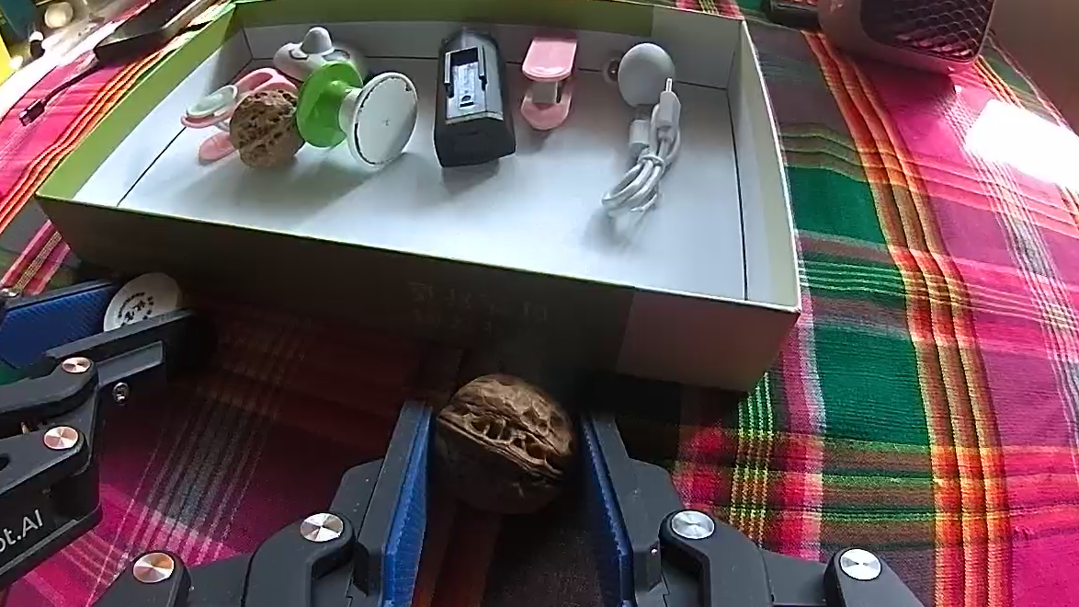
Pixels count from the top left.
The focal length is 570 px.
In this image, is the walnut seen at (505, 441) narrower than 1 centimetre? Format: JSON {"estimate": false}
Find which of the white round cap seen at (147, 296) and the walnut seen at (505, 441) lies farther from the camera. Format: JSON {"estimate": "white round cap"}
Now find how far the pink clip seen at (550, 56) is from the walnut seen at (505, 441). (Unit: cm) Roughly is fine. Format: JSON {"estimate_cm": 15}
